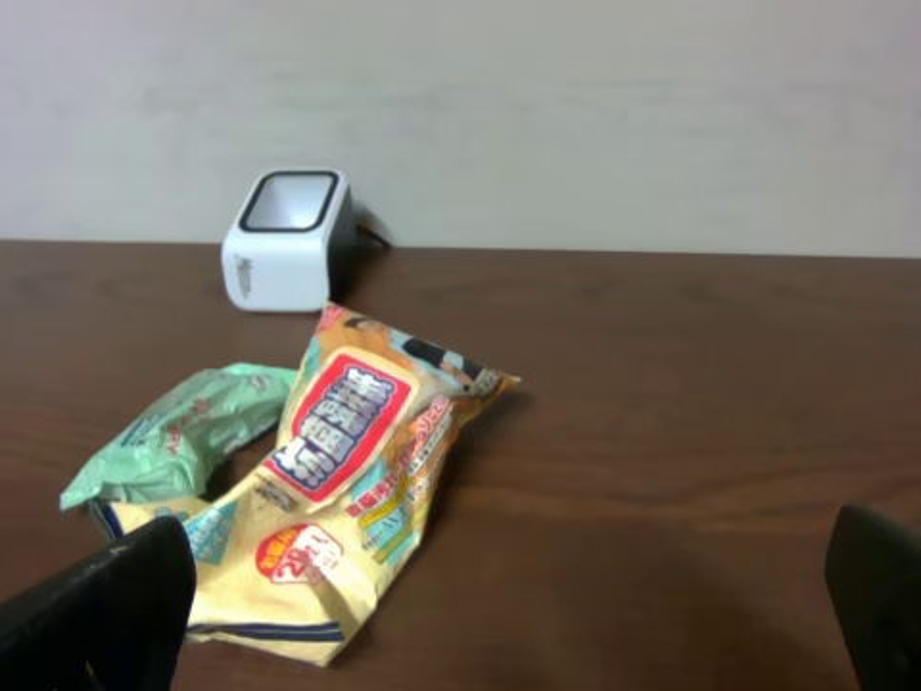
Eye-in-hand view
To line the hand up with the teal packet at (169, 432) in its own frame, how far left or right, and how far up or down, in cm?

Left by 16.9 centimeters, then down by 10.1 centimeters

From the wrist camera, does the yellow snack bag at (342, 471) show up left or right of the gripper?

Left

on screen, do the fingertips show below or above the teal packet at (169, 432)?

Below

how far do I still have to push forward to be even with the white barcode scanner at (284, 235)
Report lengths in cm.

Approximately 39.5 centimeters

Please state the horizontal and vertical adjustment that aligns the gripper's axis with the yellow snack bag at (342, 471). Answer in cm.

Left by 7.1 centimeters, then down by 9.5 centimeters

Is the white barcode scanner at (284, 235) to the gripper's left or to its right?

Left

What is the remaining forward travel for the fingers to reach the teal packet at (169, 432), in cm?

Approximately 19.5 centimeters

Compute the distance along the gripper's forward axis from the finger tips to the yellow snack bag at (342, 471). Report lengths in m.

Approximately 0.156 meters

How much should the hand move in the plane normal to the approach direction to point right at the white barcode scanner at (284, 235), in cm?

Left by 16.7 centimeters, then down by 5.1 centimeters

